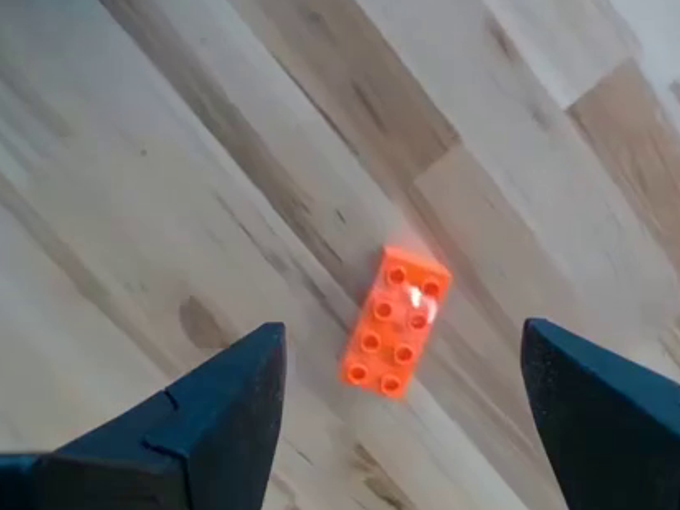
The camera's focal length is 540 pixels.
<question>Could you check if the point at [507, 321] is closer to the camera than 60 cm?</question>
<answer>yes</answer>
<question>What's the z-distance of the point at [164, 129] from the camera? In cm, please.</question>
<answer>It's roughly 24.8 cm from the lens.</answer>
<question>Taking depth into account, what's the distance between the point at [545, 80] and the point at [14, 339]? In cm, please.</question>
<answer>Around 28.3 cm.</answer>
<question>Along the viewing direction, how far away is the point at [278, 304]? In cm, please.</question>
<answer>Close to 26.2 cm.</answer>
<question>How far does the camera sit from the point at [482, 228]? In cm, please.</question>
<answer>About 25.3 cm from the camera.</answer>
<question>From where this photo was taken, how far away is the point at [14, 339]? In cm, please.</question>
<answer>It's about 26.8 cm away.</answer>
